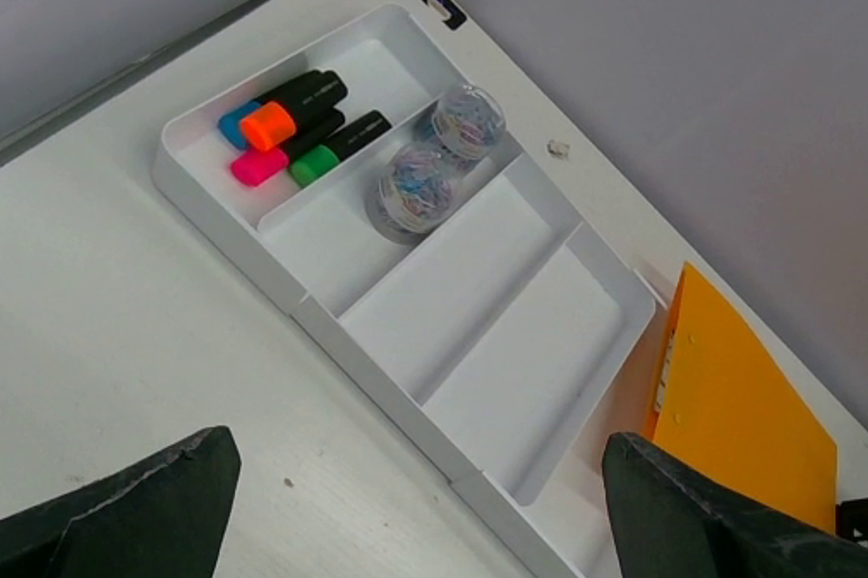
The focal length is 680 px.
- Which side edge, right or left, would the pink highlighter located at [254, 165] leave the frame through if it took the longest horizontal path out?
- right
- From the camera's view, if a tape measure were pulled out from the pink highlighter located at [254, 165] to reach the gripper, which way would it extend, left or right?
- right
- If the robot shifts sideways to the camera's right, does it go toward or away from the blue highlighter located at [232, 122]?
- away from
